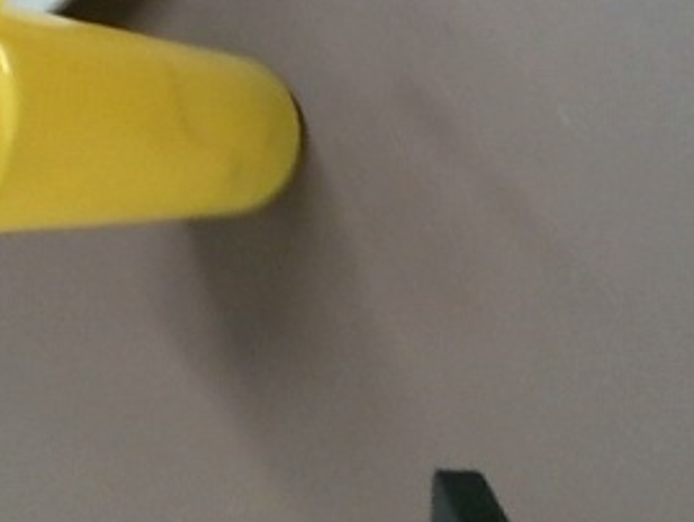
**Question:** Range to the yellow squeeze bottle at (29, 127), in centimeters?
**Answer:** About 17.5 cm

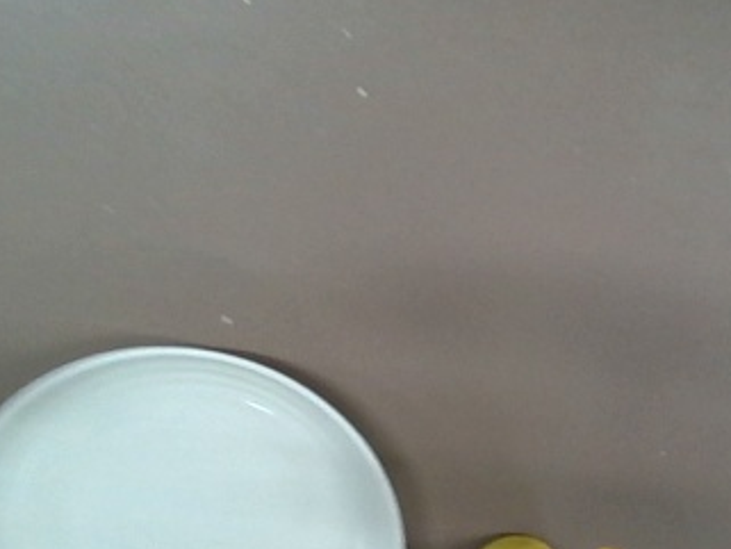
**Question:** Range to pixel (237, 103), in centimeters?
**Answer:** About 39.5 cm

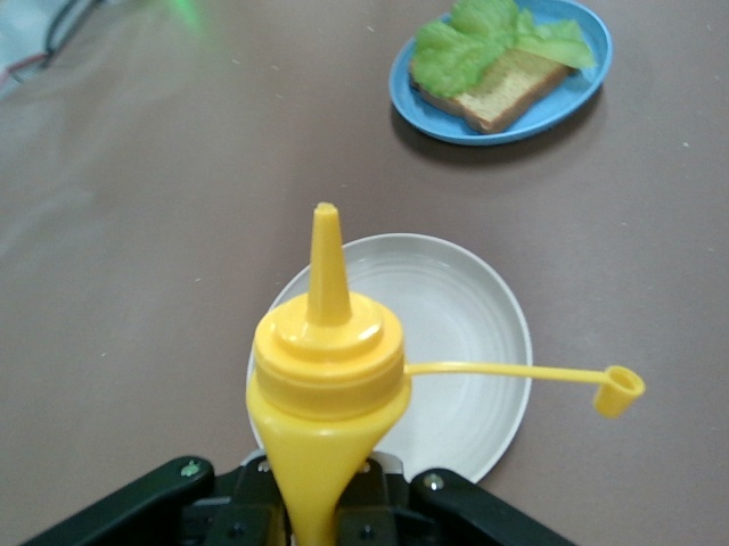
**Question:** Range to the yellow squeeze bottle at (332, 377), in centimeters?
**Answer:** About 9.4 cm

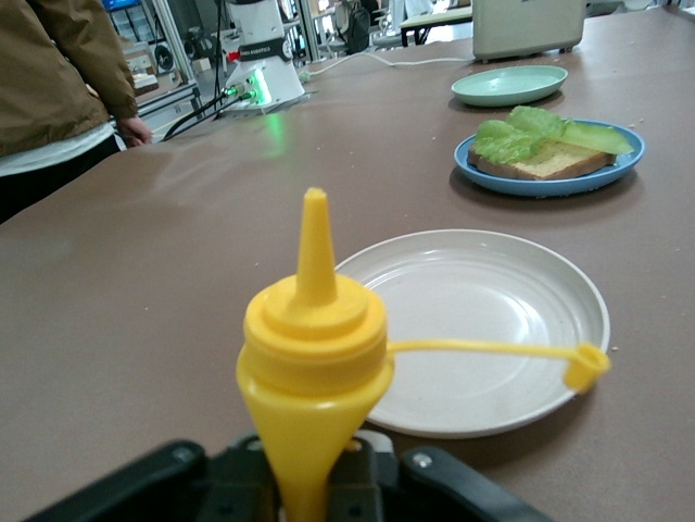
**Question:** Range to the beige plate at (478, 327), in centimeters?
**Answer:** About 28.8 cm

